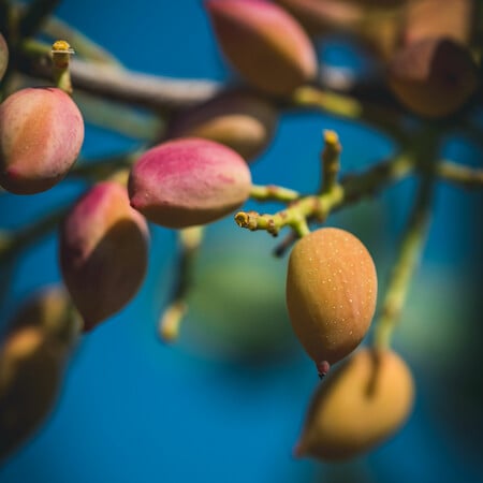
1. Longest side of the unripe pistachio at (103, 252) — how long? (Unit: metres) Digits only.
0.020
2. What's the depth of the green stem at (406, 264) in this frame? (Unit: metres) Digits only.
0.200
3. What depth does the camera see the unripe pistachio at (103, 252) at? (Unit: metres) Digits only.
0.170
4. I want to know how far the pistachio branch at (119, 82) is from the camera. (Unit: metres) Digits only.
0.201
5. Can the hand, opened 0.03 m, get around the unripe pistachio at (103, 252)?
yes
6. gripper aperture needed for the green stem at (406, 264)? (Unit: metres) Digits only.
0.003
